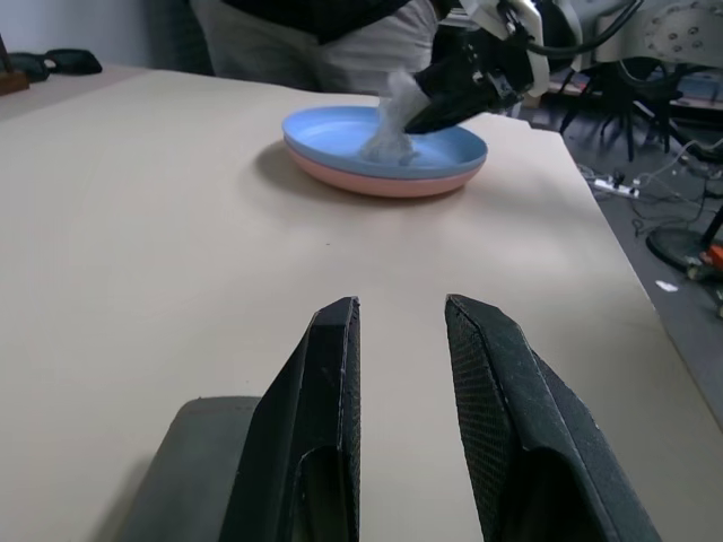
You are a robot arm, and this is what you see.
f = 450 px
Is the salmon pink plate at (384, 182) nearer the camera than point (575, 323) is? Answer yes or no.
No.
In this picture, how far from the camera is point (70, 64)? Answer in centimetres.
63.0 centimetres.
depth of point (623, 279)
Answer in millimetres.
307 millimetres.
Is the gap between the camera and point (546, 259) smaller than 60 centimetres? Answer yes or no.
Yes.
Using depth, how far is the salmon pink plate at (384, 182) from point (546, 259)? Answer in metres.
0.133 metres.
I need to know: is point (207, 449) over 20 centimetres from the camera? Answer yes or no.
No.
